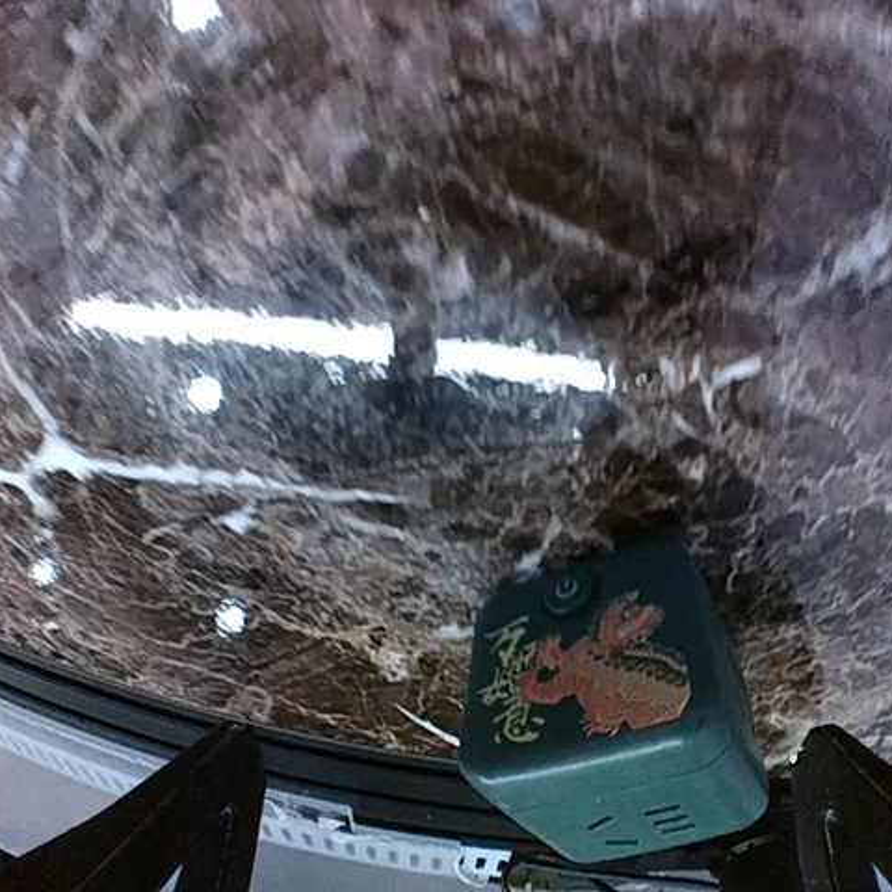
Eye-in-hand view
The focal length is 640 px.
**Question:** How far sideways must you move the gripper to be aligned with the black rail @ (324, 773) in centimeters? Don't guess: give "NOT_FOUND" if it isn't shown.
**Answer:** left by 8.4 centimetres

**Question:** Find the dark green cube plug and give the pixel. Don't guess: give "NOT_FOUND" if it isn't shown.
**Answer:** (616, 699)

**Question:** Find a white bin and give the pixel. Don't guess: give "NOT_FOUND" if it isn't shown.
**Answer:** NOT_FOUND

